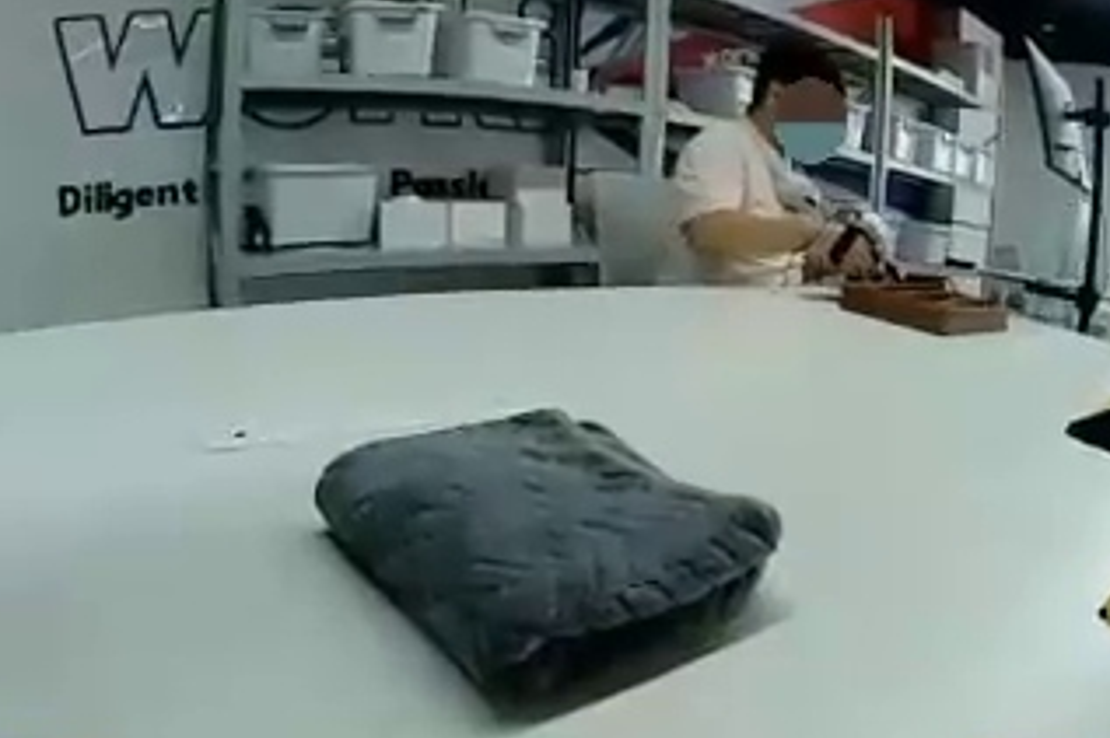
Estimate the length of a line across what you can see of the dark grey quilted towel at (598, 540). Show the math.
Physical size ~ 19.2 cm
Endpoints: (379, 583), (771, 507)
Size in the image = sqrt((771 - 379)**2 + (583 - 507)**2) = 399 px
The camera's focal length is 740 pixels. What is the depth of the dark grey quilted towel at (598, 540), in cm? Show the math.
Distance = focal length * physical size / size in the image = 740 * 19.2 / 399 = 35.6 cm
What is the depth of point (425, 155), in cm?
258.2
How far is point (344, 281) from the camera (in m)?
2.46
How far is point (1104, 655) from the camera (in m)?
0.30
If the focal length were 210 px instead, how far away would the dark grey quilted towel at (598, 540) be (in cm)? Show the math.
Distance = focal length * physical size / size in the image = 210 * 19.2 / 399 = 10.1 cm
